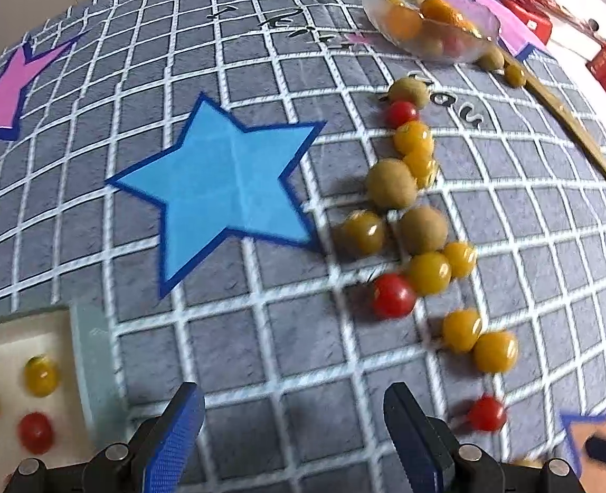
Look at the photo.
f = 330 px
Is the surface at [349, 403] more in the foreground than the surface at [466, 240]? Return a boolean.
true
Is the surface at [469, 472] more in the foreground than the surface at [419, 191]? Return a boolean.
true
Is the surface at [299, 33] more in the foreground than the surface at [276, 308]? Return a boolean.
false
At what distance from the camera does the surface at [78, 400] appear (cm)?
12.4
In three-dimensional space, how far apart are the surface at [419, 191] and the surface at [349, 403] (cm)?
12.1
